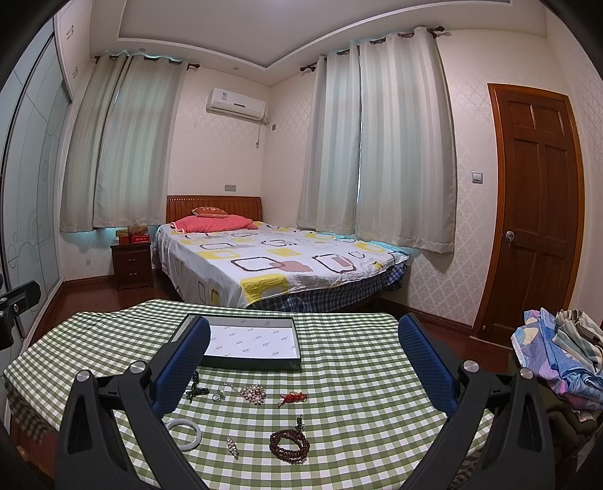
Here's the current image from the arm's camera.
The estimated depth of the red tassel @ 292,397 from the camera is 39.1 centimeters.
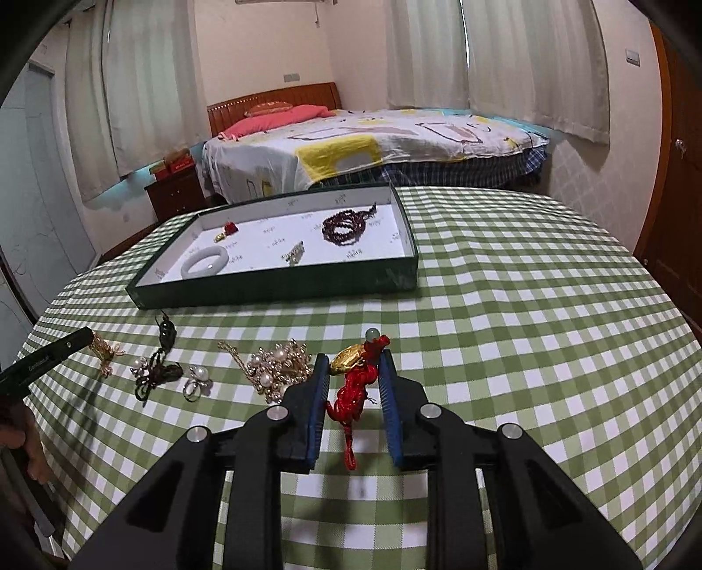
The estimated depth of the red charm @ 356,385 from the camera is 11.5 centimeters.
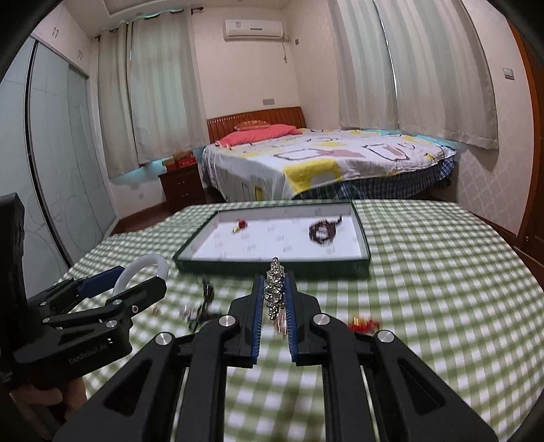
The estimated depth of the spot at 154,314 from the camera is 27.1 centimeters.
